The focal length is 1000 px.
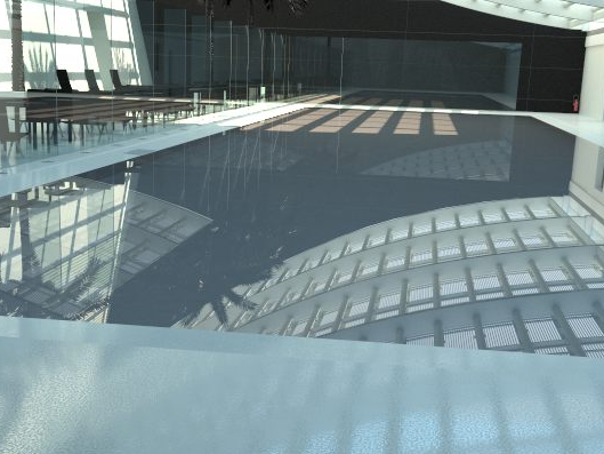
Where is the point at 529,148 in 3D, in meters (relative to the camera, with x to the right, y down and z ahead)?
(4.88, -1.66, 21.89)

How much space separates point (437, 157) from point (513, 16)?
2435 centimetres

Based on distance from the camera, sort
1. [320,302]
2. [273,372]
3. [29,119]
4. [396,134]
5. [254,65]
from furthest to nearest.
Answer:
[254,65] > [396,134] > [29,119] > [320,302] > [273,372]

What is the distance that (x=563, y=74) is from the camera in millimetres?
41839

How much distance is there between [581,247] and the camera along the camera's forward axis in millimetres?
9280

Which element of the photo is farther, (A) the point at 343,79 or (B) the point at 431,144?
(A) the point at 343,79

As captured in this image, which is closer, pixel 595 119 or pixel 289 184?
pixel 289 184

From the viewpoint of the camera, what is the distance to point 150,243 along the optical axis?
28.4 ft

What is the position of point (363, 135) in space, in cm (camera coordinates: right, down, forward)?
(145, -213, 2405)

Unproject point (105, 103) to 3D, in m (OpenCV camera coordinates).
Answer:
(-3.49, -2.17, 18.02)

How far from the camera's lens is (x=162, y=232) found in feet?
30.2

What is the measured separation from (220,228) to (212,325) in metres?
3.70

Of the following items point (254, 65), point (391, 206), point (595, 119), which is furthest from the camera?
point (595, 119)

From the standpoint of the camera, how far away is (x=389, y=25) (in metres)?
42.4

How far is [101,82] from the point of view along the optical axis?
17.7 meters

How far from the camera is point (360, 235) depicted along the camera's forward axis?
31.2 feet

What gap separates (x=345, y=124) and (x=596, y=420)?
80.8 ft

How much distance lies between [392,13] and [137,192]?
31.9 m

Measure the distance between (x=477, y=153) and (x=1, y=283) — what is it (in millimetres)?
14179

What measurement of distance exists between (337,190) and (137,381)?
8.48 metres

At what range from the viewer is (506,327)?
618 centimetres

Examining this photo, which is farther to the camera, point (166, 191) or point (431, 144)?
point (431, 144)

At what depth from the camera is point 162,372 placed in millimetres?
4838
